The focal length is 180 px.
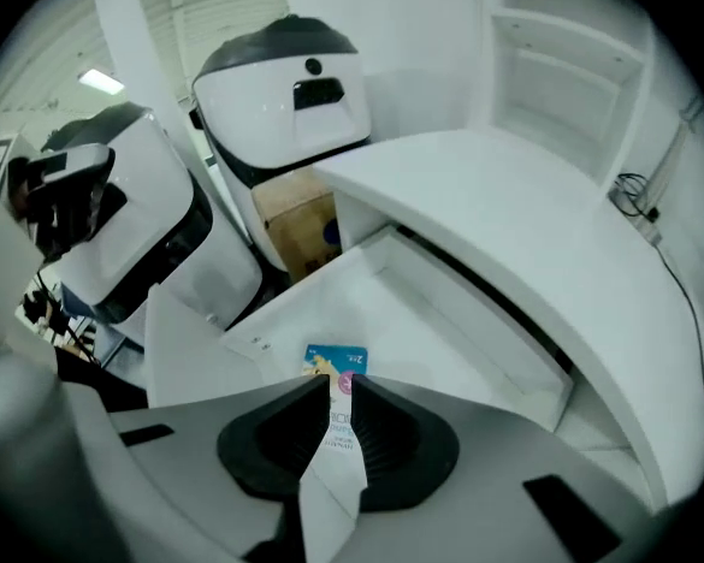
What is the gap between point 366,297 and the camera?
30.0 centimetres

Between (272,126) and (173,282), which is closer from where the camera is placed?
(272,126)

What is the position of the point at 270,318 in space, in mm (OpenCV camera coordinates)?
(-107, 48, 220)

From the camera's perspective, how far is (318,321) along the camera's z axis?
0.284 m

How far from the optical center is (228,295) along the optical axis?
583mm

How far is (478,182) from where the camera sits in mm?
126

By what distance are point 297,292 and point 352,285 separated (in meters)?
0.099

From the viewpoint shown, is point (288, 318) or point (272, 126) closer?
point (288, 318)

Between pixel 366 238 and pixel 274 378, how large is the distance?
25.6 centimetres

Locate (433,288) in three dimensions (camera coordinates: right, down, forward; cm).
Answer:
(12.0, 0.9, 25.5)

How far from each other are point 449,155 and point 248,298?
757 mm

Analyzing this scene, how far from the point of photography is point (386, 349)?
9.94 inches

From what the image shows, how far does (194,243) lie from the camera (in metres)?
0.433

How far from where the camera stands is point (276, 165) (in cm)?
42.9

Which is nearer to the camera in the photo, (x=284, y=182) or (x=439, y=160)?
(x=439, y=160)

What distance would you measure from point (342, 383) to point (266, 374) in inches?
4.86

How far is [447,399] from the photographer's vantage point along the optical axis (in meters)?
0.067
